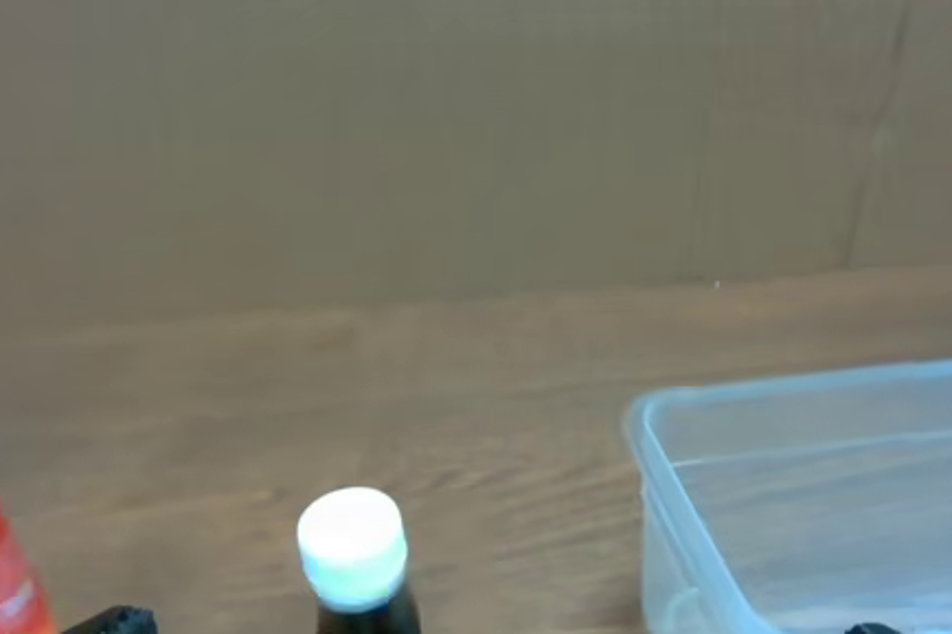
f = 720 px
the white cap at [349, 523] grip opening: 2.7 cm
